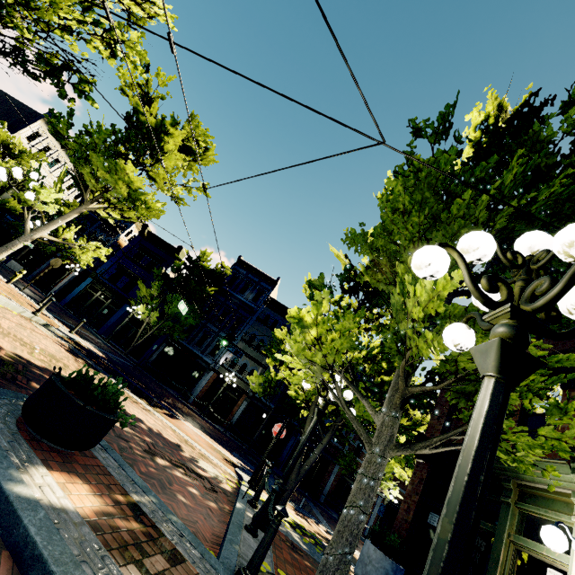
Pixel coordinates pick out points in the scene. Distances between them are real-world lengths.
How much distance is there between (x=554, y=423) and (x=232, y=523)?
16.6ft

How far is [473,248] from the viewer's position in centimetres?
203

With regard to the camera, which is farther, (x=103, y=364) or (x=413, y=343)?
(x=103, y=364)

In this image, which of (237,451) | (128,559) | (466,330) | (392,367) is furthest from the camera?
(237,451)

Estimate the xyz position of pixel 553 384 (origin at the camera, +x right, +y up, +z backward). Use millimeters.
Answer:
(3314, -1201, -3576)

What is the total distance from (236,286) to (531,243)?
95.4 ft

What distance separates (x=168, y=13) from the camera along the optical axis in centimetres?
898

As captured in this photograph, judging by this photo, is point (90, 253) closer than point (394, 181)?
No

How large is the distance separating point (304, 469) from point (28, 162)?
1100 inches

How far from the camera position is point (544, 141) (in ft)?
13.4

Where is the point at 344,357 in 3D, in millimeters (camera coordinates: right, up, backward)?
(1180, -1440, -5945)

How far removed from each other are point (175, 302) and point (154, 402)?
1255 centimetres

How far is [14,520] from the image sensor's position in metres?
2.15

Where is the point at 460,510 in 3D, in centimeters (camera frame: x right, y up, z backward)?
(81, -104, -134)

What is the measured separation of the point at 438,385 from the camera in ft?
12.9

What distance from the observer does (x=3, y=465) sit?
8.23ft

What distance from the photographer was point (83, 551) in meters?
2.26

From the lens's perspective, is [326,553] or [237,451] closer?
[326,553]

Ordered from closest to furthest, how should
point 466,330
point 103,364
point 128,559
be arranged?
1. point 466,330
2. point 128,559
3. point 103,364

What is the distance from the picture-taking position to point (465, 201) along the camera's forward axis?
4.37 metres

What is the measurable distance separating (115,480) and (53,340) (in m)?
8.67

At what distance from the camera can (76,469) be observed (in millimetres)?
3332

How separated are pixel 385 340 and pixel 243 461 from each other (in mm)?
10194
